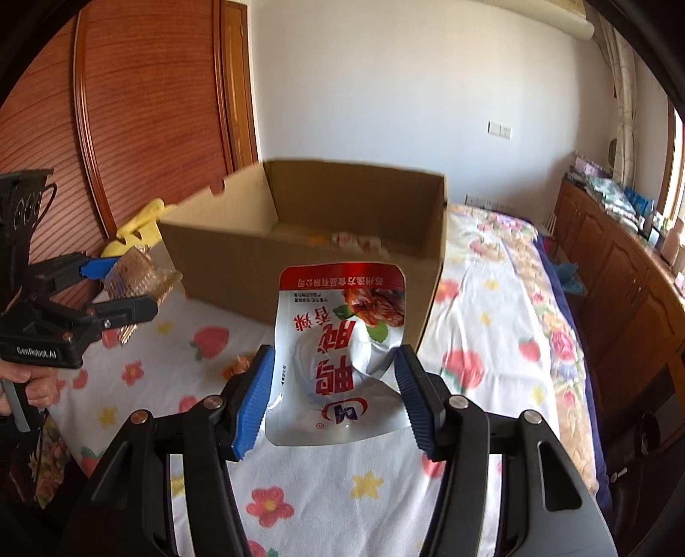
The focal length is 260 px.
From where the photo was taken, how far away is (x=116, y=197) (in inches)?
24.24

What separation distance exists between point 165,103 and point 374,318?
3.610ft

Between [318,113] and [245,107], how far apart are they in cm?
59.7

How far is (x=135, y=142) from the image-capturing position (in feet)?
2.01

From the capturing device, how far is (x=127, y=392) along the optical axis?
20.7 cm

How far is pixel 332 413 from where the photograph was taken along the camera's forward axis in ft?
0.34

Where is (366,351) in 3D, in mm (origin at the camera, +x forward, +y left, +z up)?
(113, -14, -28)

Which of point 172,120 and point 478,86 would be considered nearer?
point 172,120

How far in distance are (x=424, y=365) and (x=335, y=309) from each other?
0.16 metres

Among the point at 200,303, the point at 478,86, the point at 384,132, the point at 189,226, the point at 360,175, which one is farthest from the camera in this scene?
the point at 384,132

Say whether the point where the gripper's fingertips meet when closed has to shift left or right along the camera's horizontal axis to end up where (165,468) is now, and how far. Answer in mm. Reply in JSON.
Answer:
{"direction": "left", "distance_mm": 53}

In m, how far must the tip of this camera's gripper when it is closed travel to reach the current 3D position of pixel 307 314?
0.03

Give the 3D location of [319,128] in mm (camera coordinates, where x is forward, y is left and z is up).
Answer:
(1764, 121, 1211)

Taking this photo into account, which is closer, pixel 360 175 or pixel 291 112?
pixel 360 175

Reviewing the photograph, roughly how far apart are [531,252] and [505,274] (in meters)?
0.77

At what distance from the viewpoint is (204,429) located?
0.06 m

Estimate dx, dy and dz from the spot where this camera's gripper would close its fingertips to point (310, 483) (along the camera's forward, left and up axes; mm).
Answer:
(30, 20, -113)

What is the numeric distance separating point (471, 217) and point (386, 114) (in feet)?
3.38

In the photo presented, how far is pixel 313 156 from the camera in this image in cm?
193.1

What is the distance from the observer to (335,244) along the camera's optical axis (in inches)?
15.97

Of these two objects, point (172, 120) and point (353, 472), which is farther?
point (172, 120)

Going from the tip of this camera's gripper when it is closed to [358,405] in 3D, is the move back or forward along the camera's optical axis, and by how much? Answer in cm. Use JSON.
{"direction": "back", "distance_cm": 2.8}

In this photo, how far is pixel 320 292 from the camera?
13.1 cm

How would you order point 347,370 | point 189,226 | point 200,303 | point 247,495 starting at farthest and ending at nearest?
point 200,303, point 189,226, point 247,495, point 347,370

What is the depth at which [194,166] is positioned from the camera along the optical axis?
915 mm

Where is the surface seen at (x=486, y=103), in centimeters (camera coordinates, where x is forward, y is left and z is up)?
(122.5, -101.3, 122.4)

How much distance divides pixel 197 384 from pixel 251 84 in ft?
7.45
